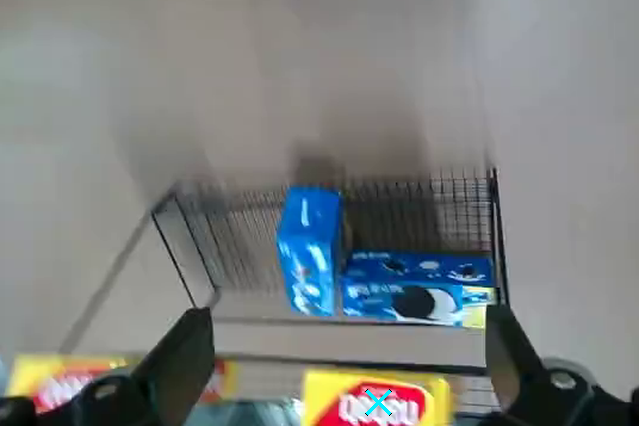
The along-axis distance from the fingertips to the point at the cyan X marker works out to 0.12 meters.
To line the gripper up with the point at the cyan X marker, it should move 0.01 meters to the right and 0.12 meters down.
